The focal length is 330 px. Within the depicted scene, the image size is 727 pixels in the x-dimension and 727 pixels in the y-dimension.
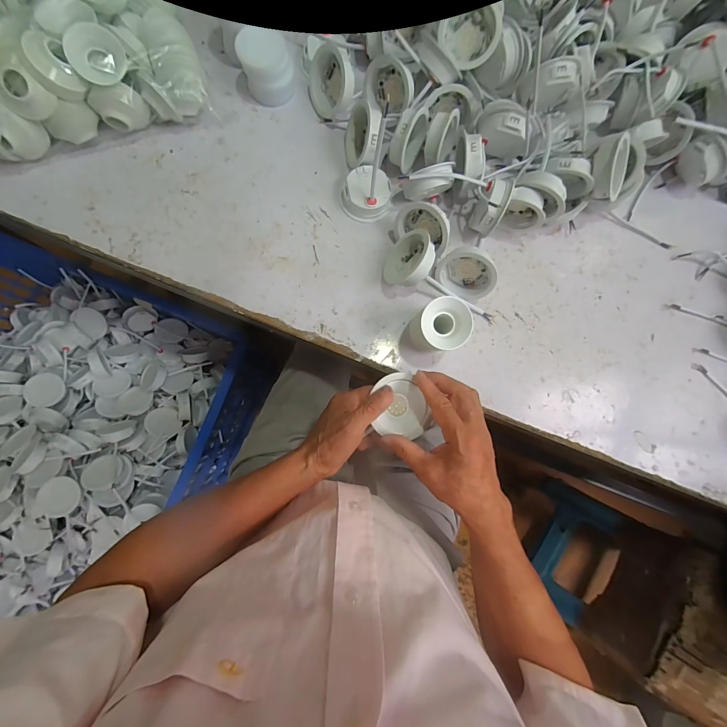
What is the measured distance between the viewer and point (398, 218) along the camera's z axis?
41.6 cm

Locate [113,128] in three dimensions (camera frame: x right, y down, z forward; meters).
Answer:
(-0.310, -0.291, 0.414)

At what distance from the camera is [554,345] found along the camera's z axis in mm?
444

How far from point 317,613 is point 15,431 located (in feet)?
2.78

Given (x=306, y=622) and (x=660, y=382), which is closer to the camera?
(x=306, y=622)

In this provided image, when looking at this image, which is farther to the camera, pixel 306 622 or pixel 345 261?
pixel 345 261

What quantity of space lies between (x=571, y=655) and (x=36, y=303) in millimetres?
1240

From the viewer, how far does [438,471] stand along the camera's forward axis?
1.033 feet

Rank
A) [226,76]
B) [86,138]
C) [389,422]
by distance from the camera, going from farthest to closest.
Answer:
[226,76] > [86,138] > [389,422]

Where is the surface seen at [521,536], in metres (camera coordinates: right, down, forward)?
(0.540, 0.593, 1.143)

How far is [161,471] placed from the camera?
745 millimetres

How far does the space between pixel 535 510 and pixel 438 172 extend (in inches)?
44.98

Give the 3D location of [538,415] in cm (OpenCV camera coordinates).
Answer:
(22.4, 6.6, 42.7)

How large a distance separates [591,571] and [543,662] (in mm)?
1118

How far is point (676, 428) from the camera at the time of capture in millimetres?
443

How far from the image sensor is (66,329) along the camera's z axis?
70.7 centimetres

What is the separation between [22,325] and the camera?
0.81 metres

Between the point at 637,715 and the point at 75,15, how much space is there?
2.877 ft

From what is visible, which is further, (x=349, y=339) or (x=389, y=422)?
(x=349, y=339)

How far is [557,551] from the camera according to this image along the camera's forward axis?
96.3 cm

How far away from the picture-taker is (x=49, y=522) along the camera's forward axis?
2.222ft

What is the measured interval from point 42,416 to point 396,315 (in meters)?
0.79

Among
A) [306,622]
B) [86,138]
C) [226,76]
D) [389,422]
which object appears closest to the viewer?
[306,622]
